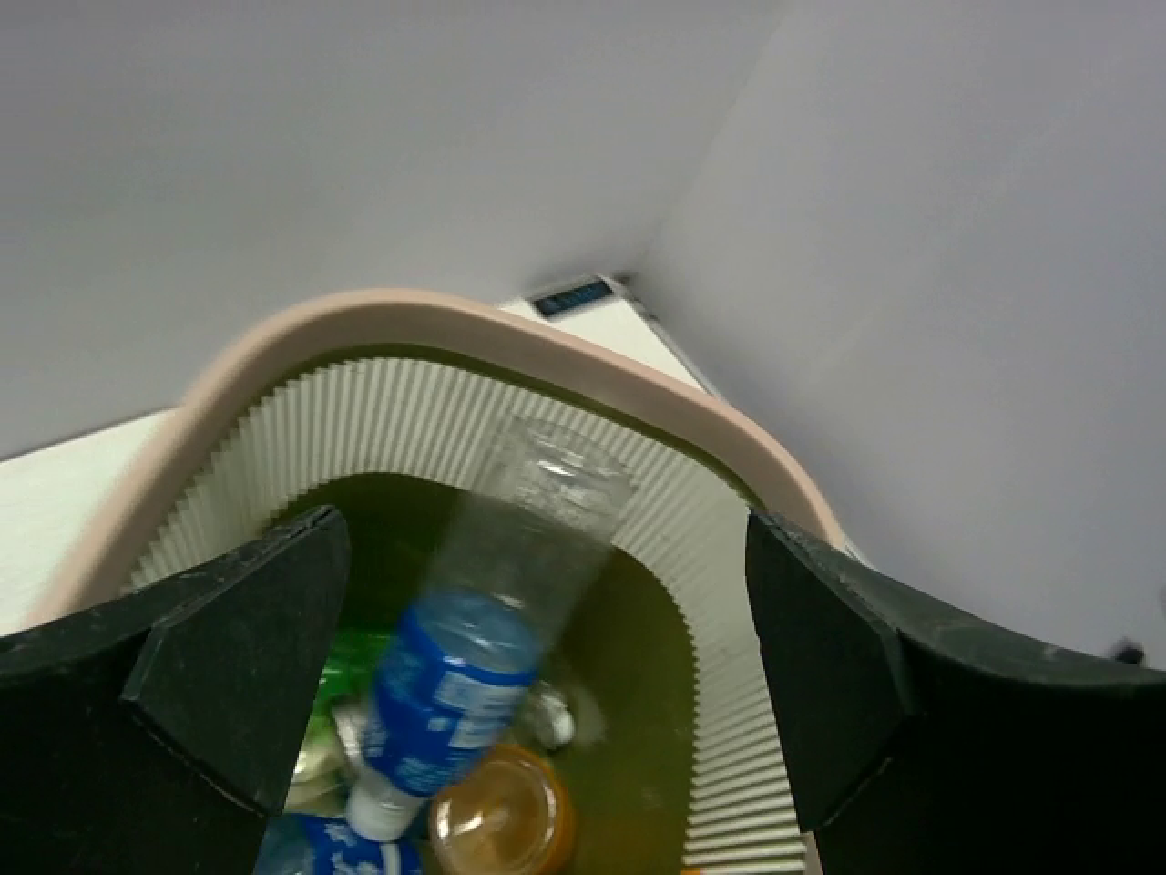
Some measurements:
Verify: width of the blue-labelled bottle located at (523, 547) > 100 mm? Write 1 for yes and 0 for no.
0
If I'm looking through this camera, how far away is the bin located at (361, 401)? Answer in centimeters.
29.7 cm.
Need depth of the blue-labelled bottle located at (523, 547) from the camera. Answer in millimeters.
328 mm.
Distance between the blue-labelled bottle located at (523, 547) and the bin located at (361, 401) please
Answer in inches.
3.8 in.
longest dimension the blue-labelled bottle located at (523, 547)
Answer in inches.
8.1 in.
